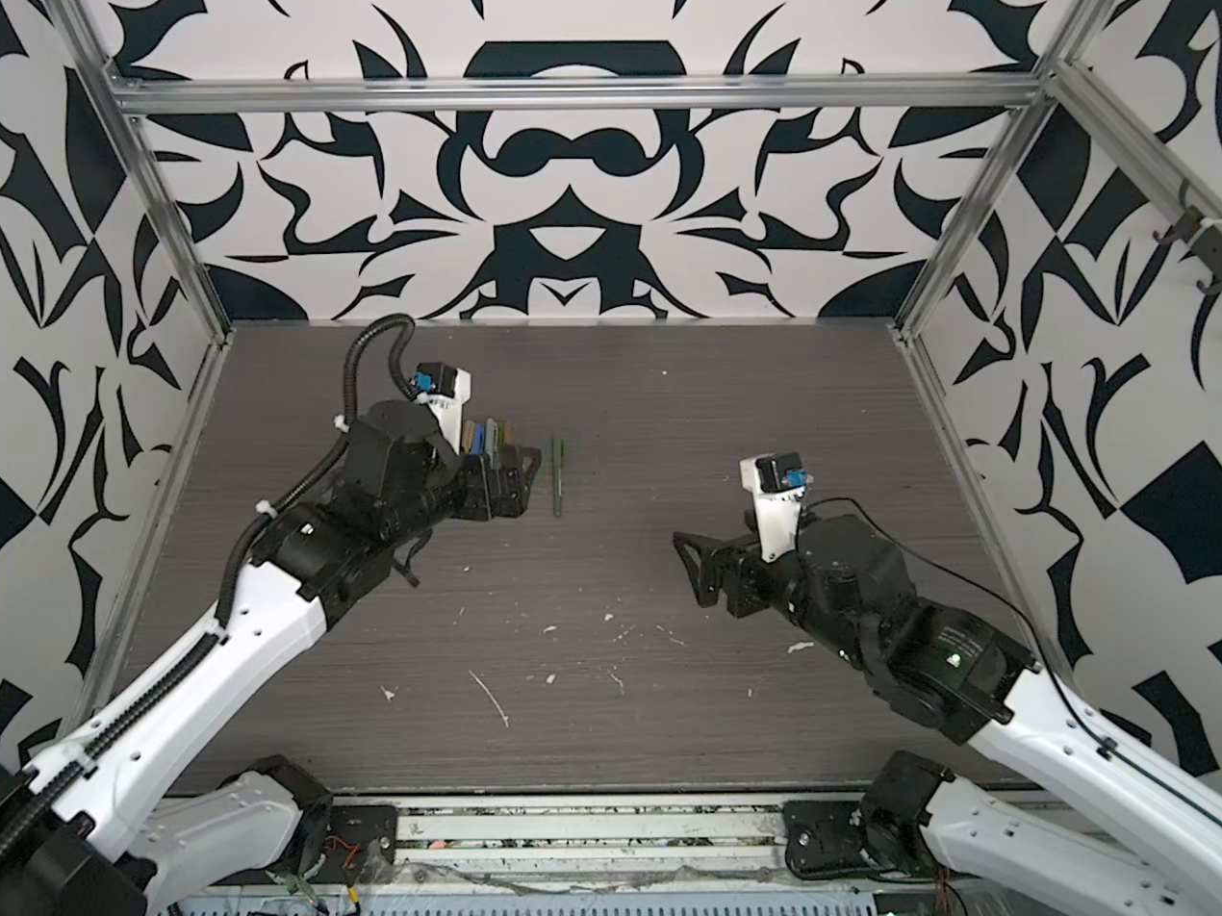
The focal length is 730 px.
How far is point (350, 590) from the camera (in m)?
0.531
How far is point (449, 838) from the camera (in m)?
0.764
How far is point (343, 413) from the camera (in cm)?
55.8
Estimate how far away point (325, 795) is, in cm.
67.3
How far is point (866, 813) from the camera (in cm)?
68.5
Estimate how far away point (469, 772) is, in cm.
80.1
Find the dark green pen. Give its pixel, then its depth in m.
(593, 457), 1.074 m
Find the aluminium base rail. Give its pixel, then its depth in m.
(623, 851), 0.751 m
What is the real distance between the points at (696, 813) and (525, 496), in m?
0.407
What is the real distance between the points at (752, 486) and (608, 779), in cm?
38.2
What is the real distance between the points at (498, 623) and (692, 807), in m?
0.295
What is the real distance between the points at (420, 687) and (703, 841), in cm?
34.8
